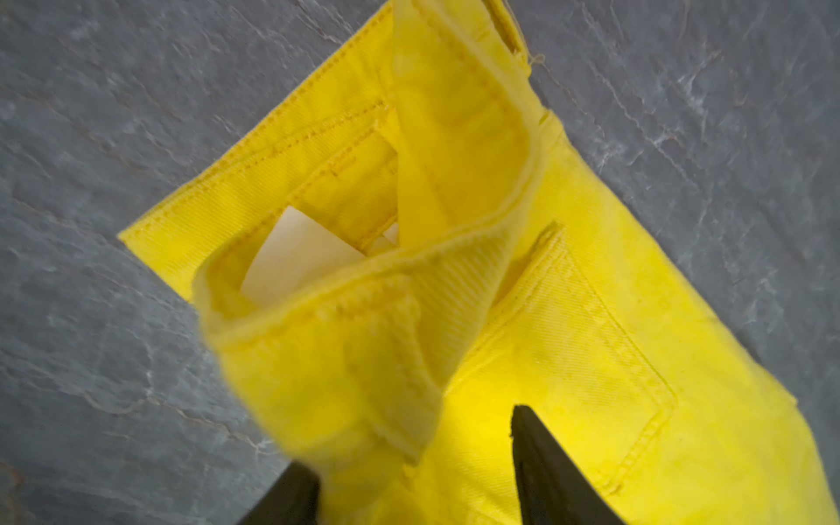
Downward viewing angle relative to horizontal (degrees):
75
